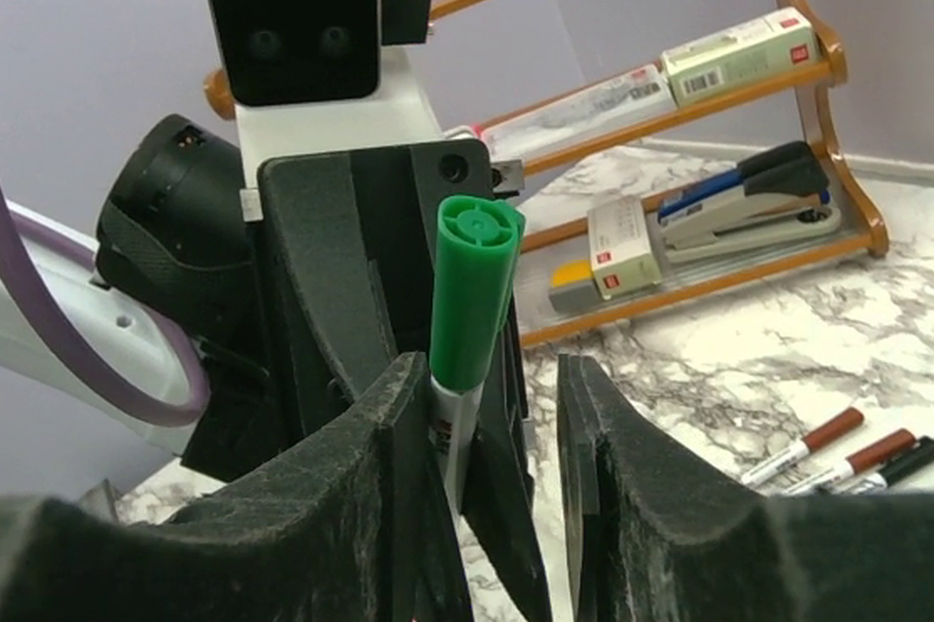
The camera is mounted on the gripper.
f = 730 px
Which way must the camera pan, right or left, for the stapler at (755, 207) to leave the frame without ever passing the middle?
Left
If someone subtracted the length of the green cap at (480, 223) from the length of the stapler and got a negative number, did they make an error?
Yes
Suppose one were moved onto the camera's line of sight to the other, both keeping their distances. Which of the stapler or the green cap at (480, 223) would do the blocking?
The green cap
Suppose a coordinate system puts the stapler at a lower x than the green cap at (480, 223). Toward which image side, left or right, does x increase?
Left
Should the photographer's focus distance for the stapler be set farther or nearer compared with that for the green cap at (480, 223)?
Farther
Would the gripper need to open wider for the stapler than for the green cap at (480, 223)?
Yes
